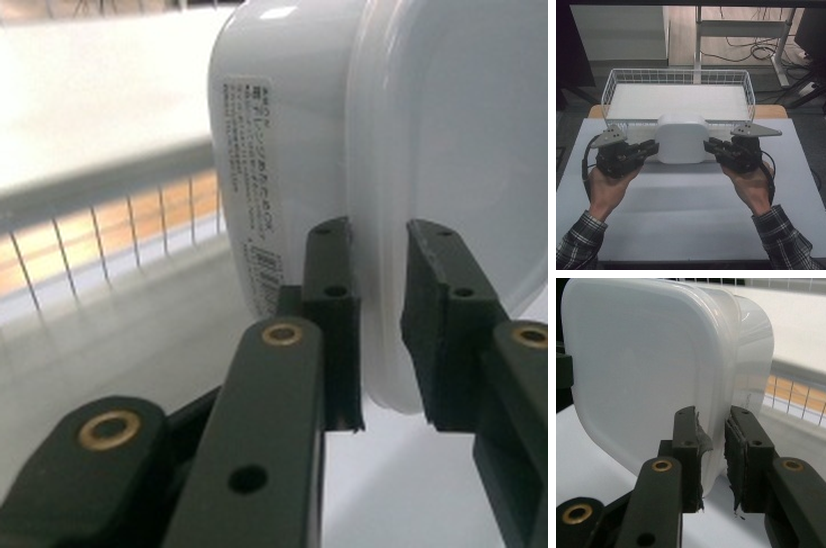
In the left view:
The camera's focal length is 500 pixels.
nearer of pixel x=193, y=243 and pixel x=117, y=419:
Pixel x=117, y=419
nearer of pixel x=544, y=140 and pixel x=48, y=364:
Pixel x=544, y=140
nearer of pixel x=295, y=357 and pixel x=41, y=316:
Pixel x=295, y=357
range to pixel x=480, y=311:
7.6cm
